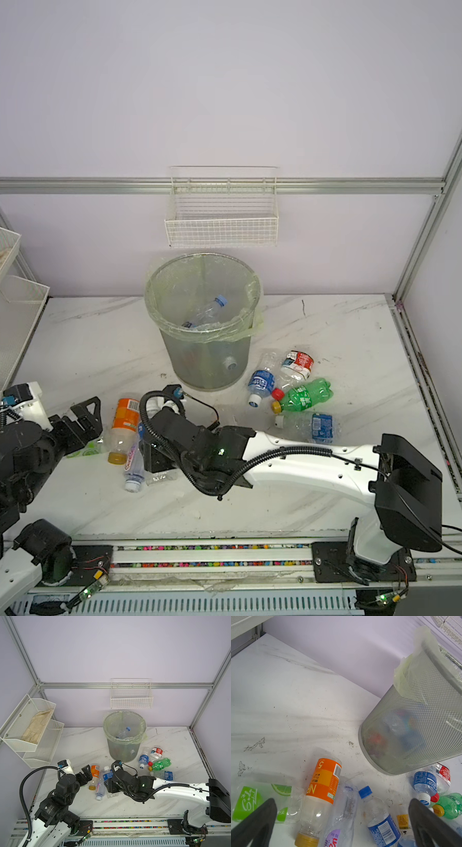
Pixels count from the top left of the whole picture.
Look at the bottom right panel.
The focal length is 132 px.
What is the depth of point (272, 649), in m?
0.47
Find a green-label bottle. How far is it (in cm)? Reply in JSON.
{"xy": [247, 802], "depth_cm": 19.5}
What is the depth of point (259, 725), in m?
0.32
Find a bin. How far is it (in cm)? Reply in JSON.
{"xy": [423, 721], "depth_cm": 26.1}
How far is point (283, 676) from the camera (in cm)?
43.4
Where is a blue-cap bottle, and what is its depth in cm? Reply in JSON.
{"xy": [379, 820], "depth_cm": 28.3}
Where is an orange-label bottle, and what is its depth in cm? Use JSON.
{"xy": [325, 780], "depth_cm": 26.4}
